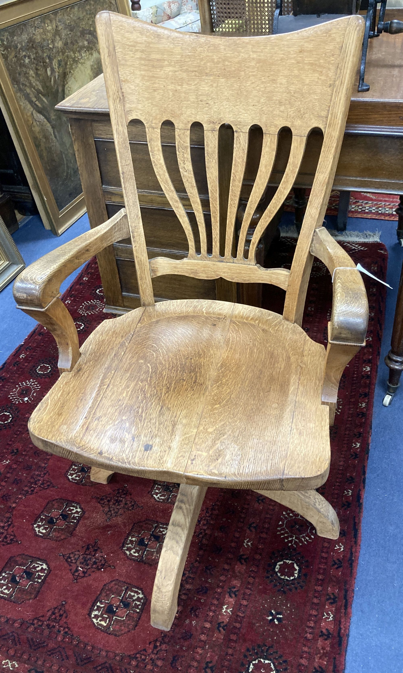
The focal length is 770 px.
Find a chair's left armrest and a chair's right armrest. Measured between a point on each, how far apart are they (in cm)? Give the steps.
Chair's left armrest: at (341, 313), depth ~ 121.6 cm
Chair's right armrest: at (50, 280), depth ~ 134.3 cm
Offset across the image ~ 48.5 cm
Depth offset = 134.3 - 121.6 = 12.7 cm
Distance = sqrt(offset across the image**2 + depth offset**2) = sqrt(48.5**2 + 12.7**2) = 50.1 cm
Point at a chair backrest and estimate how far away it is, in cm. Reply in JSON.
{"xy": [238, 106], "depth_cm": 142.4}
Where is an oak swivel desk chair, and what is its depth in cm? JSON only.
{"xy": [211, 351], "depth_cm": 148.7}
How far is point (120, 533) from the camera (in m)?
1.695
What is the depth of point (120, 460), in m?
1.291
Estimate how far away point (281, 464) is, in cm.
126.1
